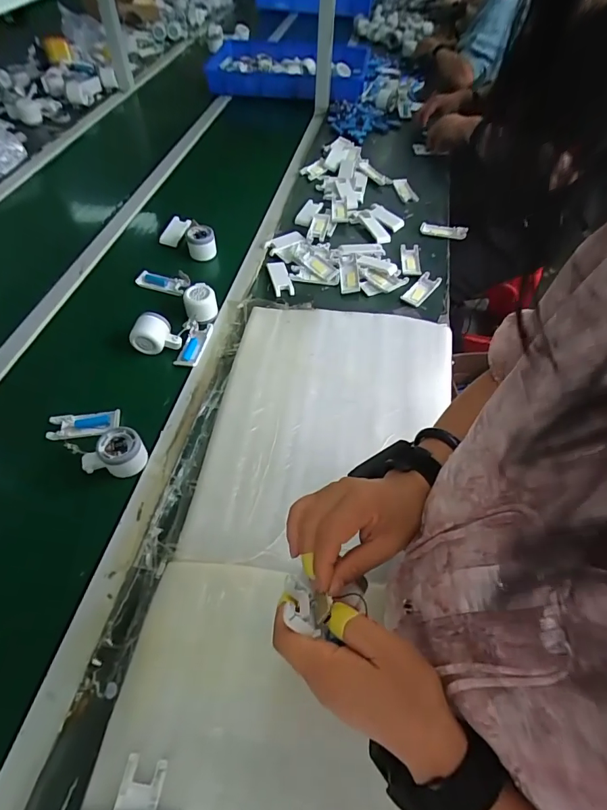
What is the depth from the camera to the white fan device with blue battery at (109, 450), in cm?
63.0
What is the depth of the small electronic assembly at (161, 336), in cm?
74.8
